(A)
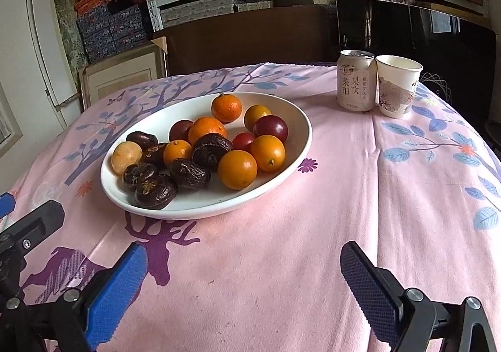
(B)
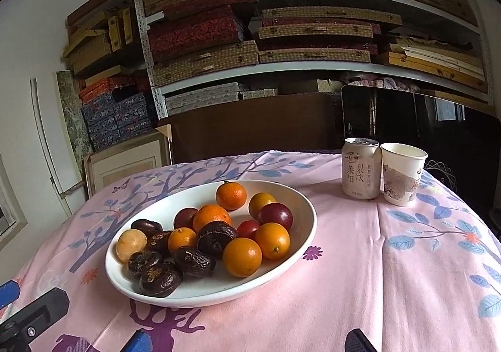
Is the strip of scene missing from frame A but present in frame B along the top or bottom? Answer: top
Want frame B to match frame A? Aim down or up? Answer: down
